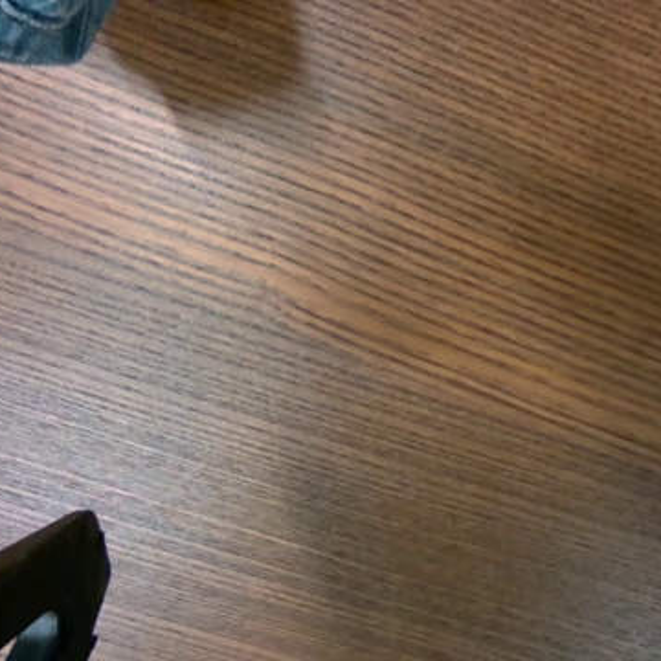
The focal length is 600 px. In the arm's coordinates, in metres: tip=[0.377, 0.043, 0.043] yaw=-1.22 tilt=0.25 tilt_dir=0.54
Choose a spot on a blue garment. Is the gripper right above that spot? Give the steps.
Blue garment: pixel (8, 30)
Spot straight below the gripper: (405, 420)
Gap right in the image ≈ -0.054 m
Gap up in the image ≈ 0.076 m
Image right, in the arm's axes = (cos(yaw), sin(yaw)) = (cos(-1.22), sin(-1.22)) = (0.344, -0.939)
Image up, in the arm's axes = (-sin(yaw), cos(yaw)) = (0.939, 0.344)
Move = gap right × image right + gap up × image up = -0.054 × (0.344, -0.939) + 0.076 × (0.939, 0.344) = (0.053, 0.077) m
New position = tip + move = (0.377, 0.043) + (0.053, 0.077) = (0.430, 0.120) m
Distance to move = √(0.053² + 0.077²) = 0.093 m
Lined up (within 0.02 m)? 0.093 ≥ 0.02, so no
